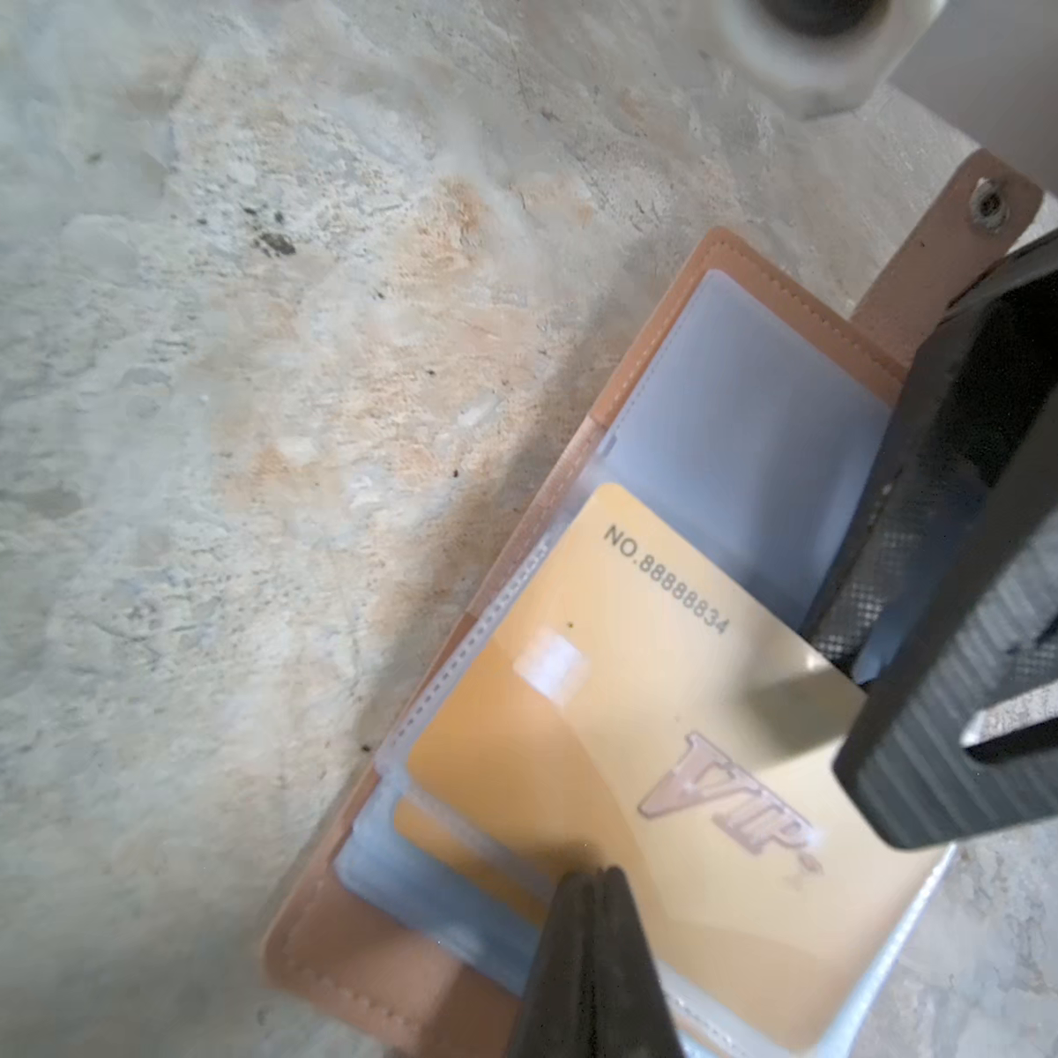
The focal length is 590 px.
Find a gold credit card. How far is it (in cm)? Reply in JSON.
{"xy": [640, 725], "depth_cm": 9.2}
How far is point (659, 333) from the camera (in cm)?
13.0
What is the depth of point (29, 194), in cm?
9.8
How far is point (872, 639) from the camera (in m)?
0.10
